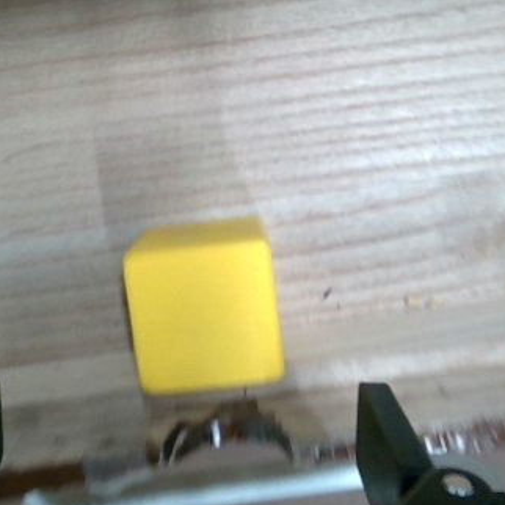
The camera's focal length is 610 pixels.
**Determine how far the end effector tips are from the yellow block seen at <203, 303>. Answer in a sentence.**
Right now, the yellow block seen at <203, 303> is 42 mm from the gripper tips.

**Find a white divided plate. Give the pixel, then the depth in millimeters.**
I don't see any white divided plate in this image.

